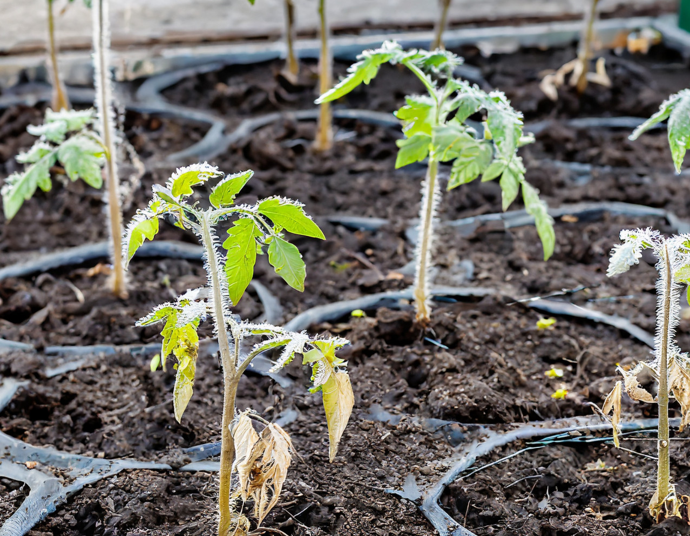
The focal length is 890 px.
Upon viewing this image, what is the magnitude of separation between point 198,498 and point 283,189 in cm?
160

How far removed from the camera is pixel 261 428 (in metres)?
2.14

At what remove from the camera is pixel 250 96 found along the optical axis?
404cm

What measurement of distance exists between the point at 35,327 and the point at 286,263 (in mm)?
1219

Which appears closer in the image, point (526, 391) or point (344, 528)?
point (344, 528)

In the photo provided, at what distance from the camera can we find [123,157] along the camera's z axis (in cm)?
349

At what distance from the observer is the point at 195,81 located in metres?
4.23

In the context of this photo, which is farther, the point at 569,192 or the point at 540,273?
the point at 569,192

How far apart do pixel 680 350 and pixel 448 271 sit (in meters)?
0.73

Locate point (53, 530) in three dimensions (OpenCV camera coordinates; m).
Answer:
(-0.56, 0.51, 1.72)

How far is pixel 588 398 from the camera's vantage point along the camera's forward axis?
6.95ft

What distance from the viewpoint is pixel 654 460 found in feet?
6.22

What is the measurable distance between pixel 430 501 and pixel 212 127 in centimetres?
225

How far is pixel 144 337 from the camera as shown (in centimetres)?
242

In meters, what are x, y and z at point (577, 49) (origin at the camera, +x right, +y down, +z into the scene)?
(1.25, -1.17, 4.72)

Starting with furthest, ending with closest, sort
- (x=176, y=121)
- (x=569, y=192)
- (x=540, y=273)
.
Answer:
1. (x=176, y=121)
2. (x=569, y=192)
3. (x=540, y=273)

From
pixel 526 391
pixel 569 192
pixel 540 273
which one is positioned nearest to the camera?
pixel 526 391

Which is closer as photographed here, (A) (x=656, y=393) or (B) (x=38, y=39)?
(A) (x=656, y=393)

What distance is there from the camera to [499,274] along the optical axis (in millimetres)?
2717

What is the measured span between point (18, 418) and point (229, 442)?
764 millimetres

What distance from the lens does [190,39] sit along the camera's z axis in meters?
4.76

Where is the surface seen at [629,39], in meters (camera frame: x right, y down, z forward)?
(1.56, -1.25, 4.80)

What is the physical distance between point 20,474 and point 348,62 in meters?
3.05
